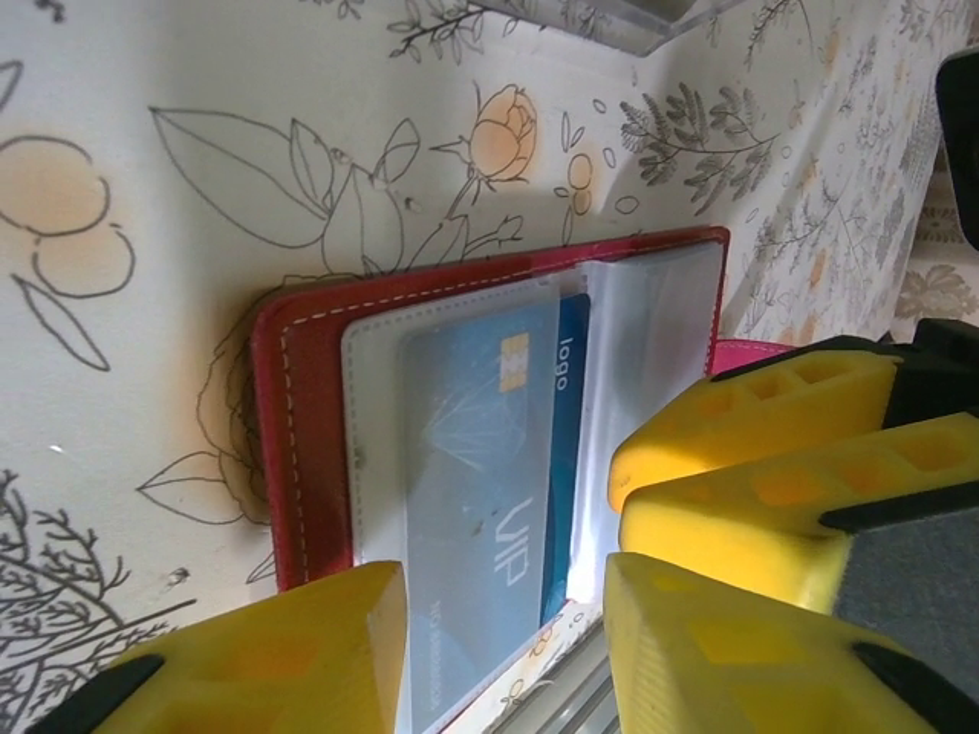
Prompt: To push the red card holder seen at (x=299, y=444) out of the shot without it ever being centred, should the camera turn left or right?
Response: Right

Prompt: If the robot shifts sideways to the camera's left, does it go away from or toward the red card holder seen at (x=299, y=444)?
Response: Toward

